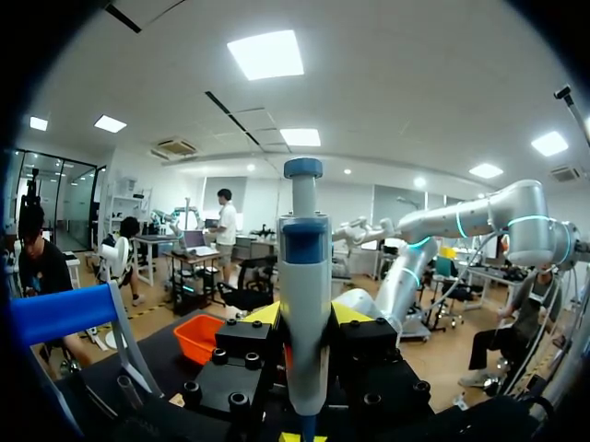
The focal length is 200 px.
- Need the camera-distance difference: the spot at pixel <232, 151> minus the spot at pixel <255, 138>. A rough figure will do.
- 0.6 meters
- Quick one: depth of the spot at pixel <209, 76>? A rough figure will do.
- 1.4 meters
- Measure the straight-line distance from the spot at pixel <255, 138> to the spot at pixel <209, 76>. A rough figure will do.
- 1.7 meters
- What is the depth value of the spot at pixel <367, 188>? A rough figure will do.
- 5.1 meters
